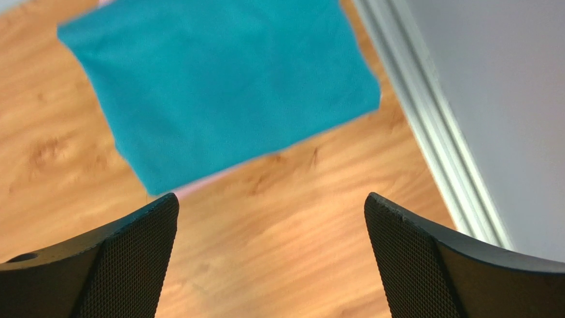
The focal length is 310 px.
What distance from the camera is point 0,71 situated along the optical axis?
32.2 cm

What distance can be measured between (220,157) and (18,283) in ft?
0.807

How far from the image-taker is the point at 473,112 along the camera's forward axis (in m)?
0.315

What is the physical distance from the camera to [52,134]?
0.325 metres

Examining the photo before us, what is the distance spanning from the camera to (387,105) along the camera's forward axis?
328 millimetres

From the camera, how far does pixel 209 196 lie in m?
0.329

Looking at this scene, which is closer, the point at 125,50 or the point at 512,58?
the point at 512,58

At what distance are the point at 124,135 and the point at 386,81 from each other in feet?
0.888

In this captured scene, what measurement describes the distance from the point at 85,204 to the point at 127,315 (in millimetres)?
282

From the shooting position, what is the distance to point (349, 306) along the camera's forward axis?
0.335 meters

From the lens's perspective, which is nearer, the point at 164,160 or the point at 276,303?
the point at 164,160

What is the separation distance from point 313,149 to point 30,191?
0.309 meters

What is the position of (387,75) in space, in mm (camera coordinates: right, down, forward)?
(109, -87, 327)

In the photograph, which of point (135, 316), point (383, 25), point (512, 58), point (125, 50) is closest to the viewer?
point (135, 316)

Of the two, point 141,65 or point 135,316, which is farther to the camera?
point 141,65

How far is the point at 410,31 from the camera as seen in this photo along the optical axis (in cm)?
33.4

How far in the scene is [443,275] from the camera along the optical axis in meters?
0.083

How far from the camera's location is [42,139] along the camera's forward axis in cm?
32.5

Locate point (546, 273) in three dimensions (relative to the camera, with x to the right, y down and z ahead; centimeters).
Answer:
(4.4, 1.9, 5.2)

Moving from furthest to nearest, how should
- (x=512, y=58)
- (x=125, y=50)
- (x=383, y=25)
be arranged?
(x=383, y=25) > (x=125, y=50) > (x=512, y=58)

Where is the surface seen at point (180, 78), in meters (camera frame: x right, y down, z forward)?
(-0.097, -0.077, 0.294)

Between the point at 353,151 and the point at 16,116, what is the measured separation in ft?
1.187
